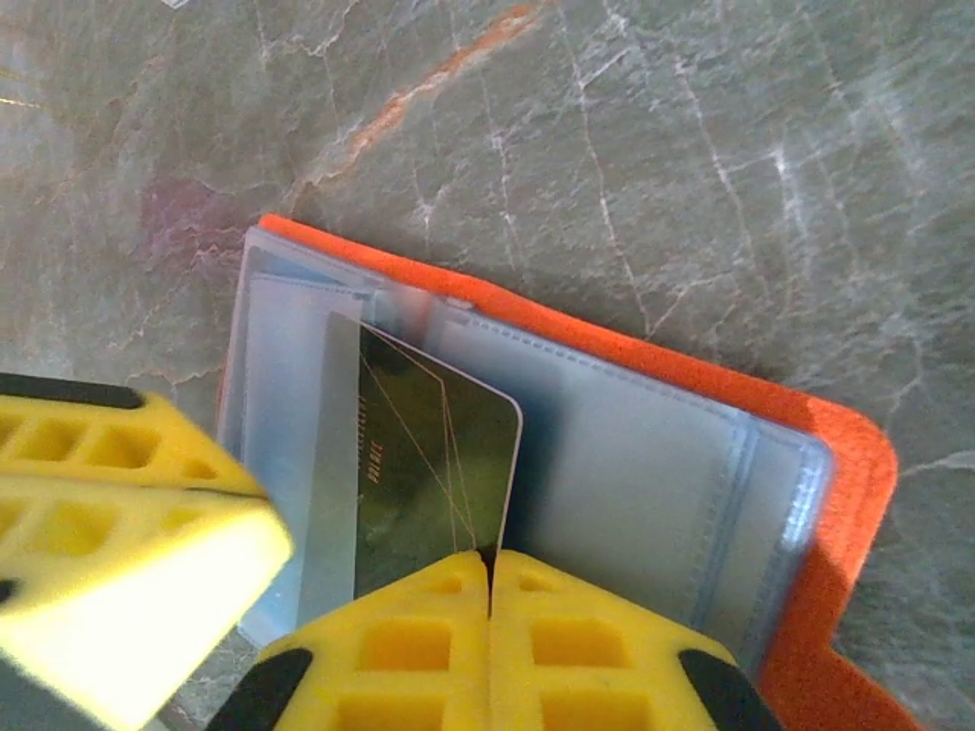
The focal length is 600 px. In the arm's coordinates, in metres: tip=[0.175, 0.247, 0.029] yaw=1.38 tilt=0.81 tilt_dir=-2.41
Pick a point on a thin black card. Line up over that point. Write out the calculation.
Thin black card: pixel (434, 457)
Where the gripper would land: (552, 559)
Offset right in the image ≈ -0.014 m
Offset up in the image ≈ 0.019 m
Image right, in the arm's axes = (cos(yaw), sin(yaw)) = (cos(1.38), sin(1.38)) = (0.190, 0.982)
Image up, in the arm's axes = (-sin(yaw), cos(yaw)) = (-0.982, 0.190)
Move = offset right × image right + offset up × image up = -0.014 × (0.190, 0.982) + 0.019 × (-0.982, 0.190) = (-0.021, -0.010) m
Goal = tip + move = (0.175, 0.247) + (-0.021, -0.010) = (0.154, 0.237) m
Distance to move = √((-0.021)² + (-0.010)²) = 0.023 m
Already lined up (within 0.02 m)? 0.023 ≥ 0.02, so no
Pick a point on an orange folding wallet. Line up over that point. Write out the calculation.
Orange folding wallet: pixel (841, 472)
Where the gripper would land: (552, 559)
Offset right in the image ≈ 0.046 m
Offset up in the image ≈ 0.020 m
Image right, in the arm's axes = (cos(yaw), sin(yaw)) = (cos(1.38), sin(1.38)) = (0.190, 0.982)
Image up, in the arm's axes = (-sin(yaw), cos(yaw)) = (-0.982, 0.190)
Move = offset right × image right + offset up × image up = 0.046 × (0.190, 0.982) + 0.020 × (-0.982, 0.190) = (-0.011, 0.049) m
Goal = tip + move = (0.175, 0.247) + (-0.011, 0.049) = (0.164, 0.296) m
Distance to move = √((-0.011)² + 0.049²) = 0.050 m
Already lined up (within 0.02 m)? 0.050 ≥ 0.02, so no
